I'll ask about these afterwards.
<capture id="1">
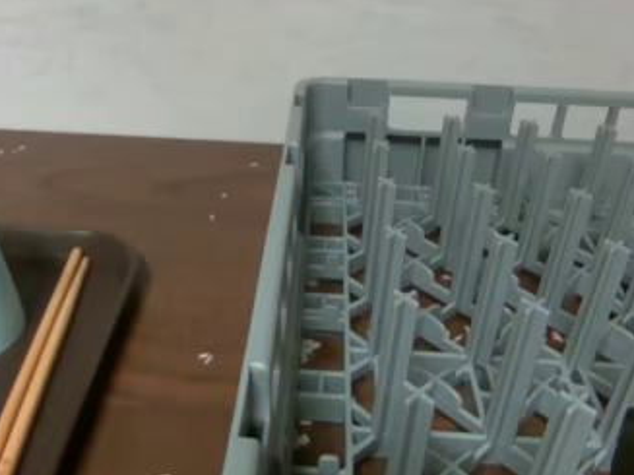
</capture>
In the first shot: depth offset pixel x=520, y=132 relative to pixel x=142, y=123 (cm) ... -14.3
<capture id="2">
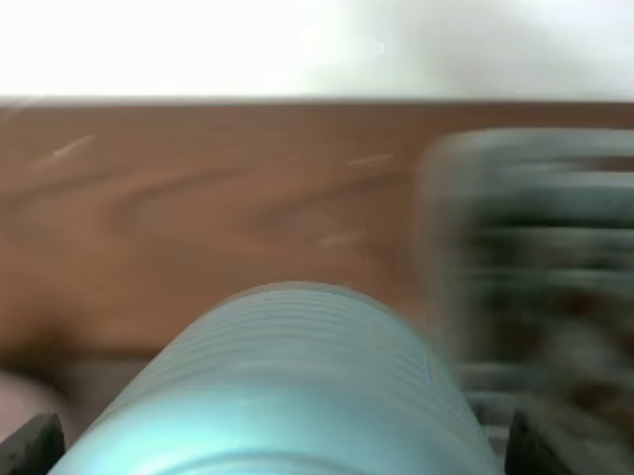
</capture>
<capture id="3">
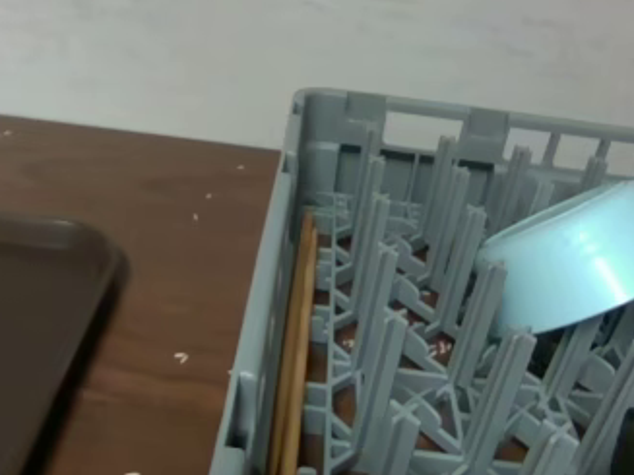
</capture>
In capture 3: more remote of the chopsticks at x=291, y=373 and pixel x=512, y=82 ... pixel x=512, y=82
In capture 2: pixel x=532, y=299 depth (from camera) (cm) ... 37.5
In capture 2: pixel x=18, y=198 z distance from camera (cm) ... 45.0
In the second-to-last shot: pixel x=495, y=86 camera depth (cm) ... 44.1
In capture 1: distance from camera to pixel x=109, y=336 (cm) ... 34.2
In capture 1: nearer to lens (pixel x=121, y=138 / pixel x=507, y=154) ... pixel x=507, y=154
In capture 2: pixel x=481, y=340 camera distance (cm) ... 36.6
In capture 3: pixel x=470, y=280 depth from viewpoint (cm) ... 37.0
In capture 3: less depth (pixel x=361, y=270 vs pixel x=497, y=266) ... pixel x=497, y=266
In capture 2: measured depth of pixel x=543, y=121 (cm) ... 44.5
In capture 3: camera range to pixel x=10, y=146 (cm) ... 54.5
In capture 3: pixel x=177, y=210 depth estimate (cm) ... 48.6
